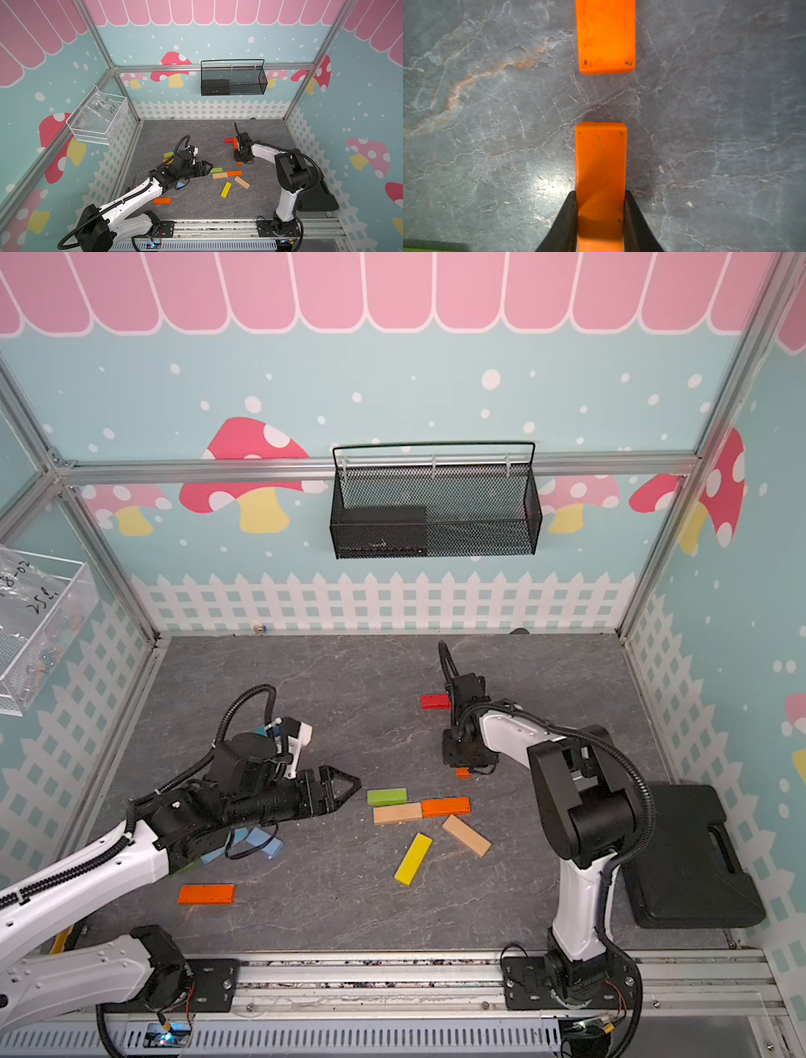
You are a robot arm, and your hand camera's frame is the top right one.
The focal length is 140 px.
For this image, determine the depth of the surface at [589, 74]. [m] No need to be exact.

0.08 m

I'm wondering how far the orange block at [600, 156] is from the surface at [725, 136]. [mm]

81 mm

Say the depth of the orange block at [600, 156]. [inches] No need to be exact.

3 in

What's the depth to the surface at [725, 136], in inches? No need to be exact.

4 in

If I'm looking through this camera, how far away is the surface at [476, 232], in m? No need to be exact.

0.12 m

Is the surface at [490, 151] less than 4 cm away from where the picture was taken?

no

